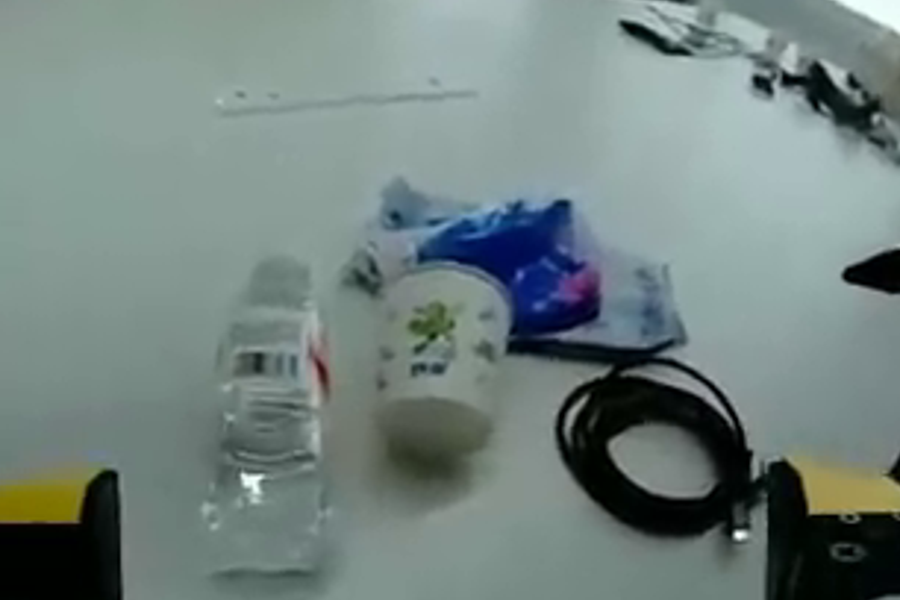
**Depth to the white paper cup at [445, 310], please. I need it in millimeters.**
301 millimeters

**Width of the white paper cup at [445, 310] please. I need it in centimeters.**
5.4 centimeters

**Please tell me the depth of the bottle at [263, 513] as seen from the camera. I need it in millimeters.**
244 millimeters

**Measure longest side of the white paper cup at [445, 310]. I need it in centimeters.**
10.0 centimeters

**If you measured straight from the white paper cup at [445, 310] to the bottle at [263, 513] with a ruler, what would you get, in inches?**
5.1 inches

